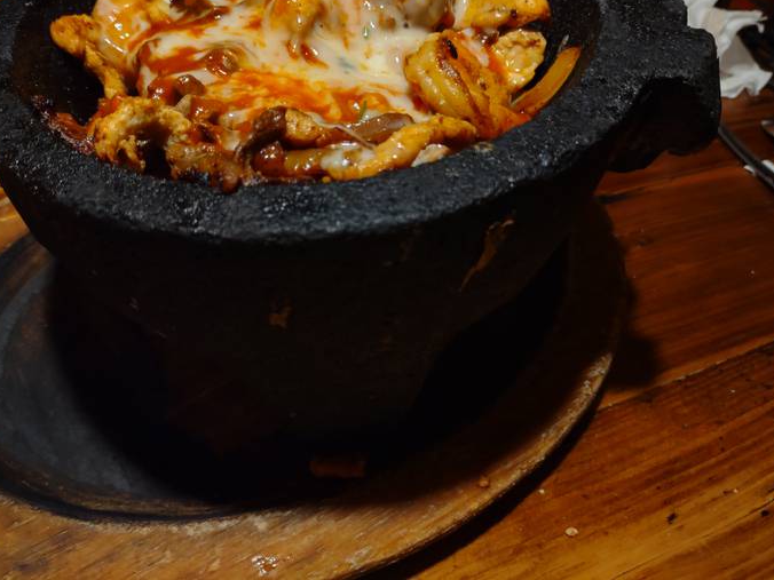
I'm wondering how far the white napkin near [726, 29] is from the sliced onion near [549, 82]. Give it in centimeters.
21.2
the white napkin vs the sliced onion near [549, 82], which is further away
white napkin
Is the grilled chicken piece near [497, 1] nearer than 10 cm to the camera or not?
no
